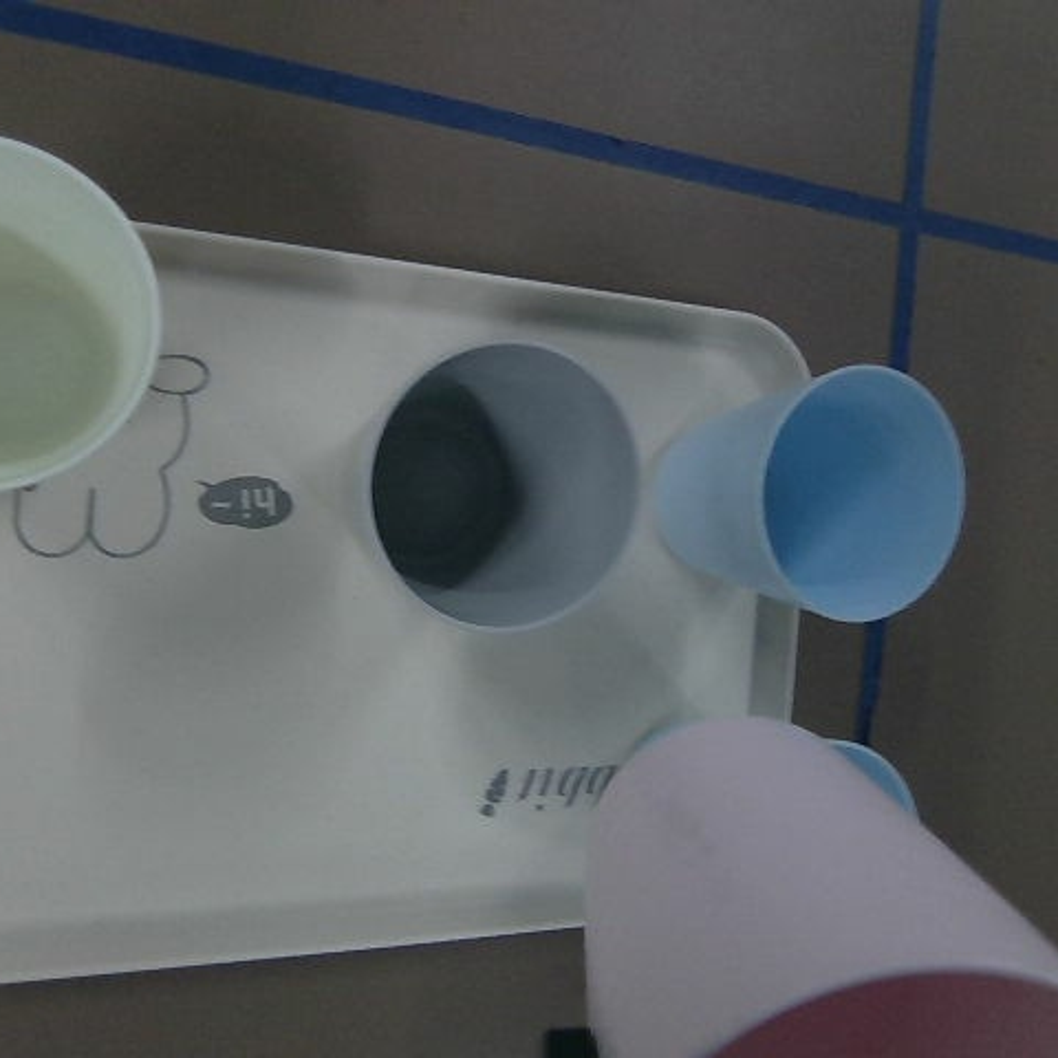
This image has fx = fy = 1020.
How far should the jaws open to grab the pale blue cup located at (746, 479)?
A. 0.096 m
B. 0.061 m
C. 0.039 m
A.
